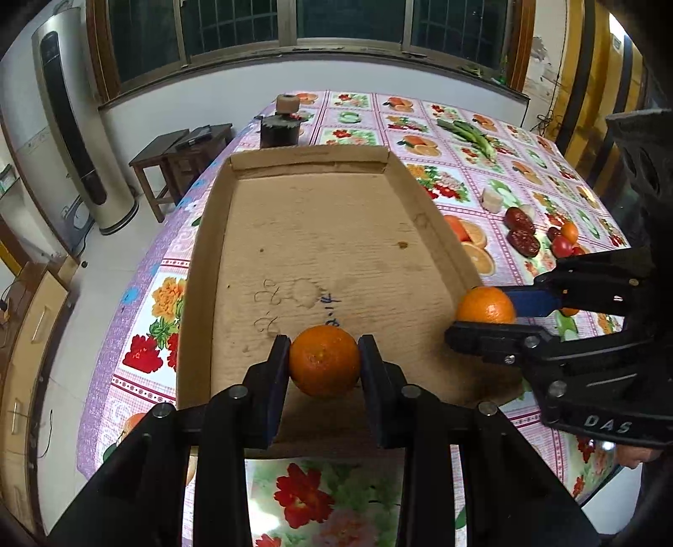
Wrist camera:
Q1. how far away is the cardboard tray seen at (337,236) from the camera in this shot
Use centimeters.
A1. approx. 23.8 cm

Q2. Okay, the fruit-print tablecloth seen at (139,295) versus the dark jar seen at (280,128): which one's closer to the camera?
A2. the fruit-print tablecloth

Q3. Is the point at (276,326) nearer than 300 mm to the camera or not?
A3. yep

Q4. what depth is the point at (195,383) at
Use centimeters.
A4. approx. 13.3 cm

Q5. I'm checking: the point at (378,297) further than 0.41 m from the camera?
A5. nope

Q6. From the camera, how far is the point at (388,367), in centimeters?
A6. approx. 9.3 cm

